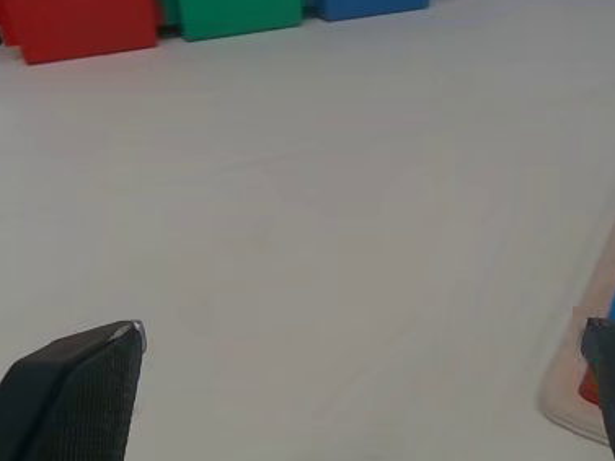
### Can you estimate how far the surface at (614,264) is from the surface at (173,23)? Tell me briefly.
Roughly 0.456 m in a straight line.

### What distance separates the surface at (462,434) from the surface at (64,425)? Tell me briefly.
roughly 0.146 m

### is the surface at (462,434) nearer to camera compared to the surface at (614,264)
Reply YES or NO.
YES

### Can you tell how far the surface at (606,373) is from the camera? Tell me briefly.
Maybe 0.094 m.

### What's the distance to the surface at (173,23) from the camera position? Answer in a sentence.
I'd say 0.591 m.

### Work out whether the surface at (190,23) or the surface at (64,425) is the more distant one. Answer in a sentence.
My answer is the surface at (190,23).

### What is the depth value of the surface at (190,46)? Tell me briefly.
0.590 m or so.

